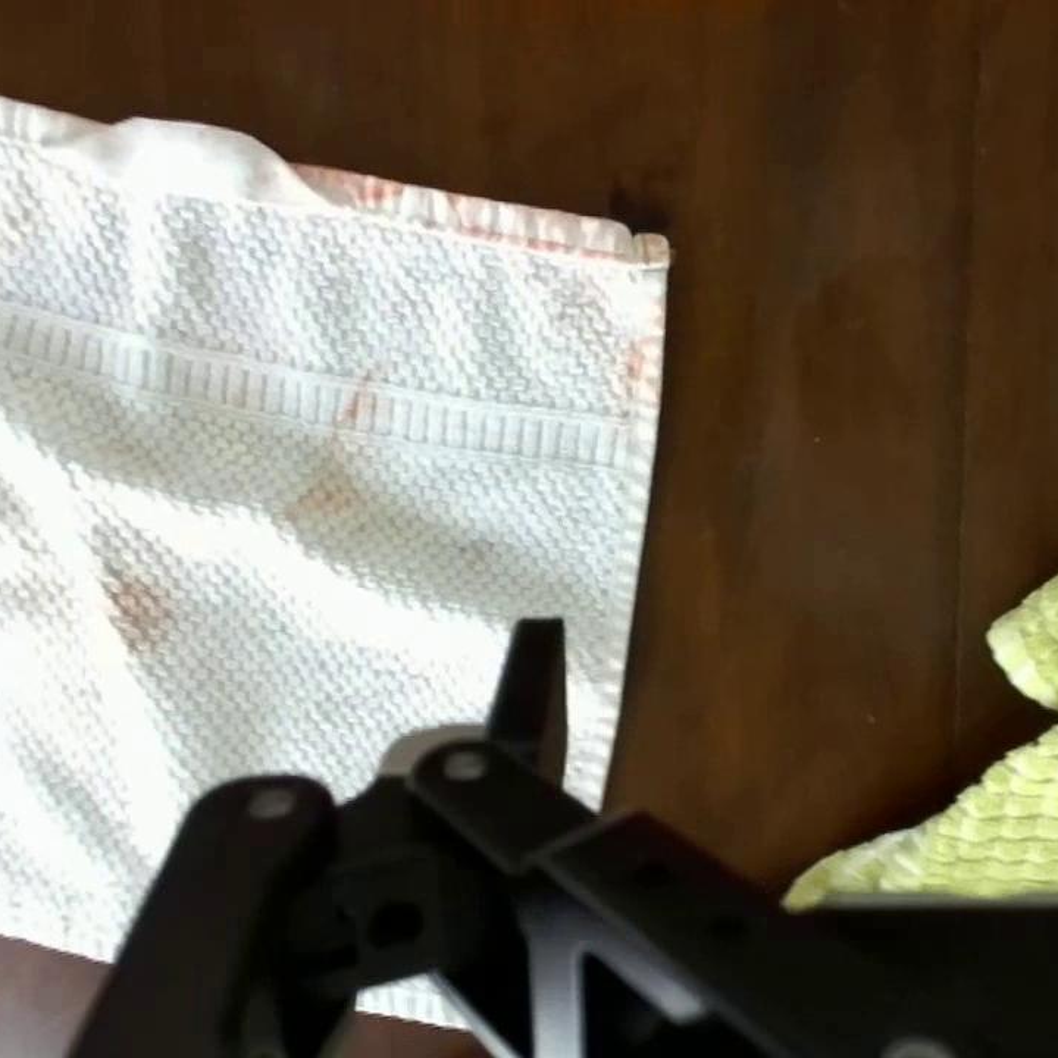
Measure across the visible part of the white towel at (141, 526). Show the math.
Actual size ≈ 28.2 cm
Opposite edges: (61, 949), (218, 128)
Size in the image = √((218 − 61)² + (949 − 128)²) = 836 px
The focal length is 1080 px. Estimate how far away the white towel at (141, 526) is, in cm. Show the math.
Distance = focal length × actual size / size in the image = 1080 × 28.2 / 836 = 36.4 cm
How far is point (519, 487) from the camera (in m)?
0.334
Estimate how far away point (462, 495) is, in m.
0.336
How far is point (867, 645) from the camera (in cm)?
33.9
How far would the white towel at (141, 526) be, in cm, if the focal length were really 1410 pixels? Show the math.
Distance = focal length × actual size / size in the image = 1410 × 28.2 / 836 = 47.6 cm
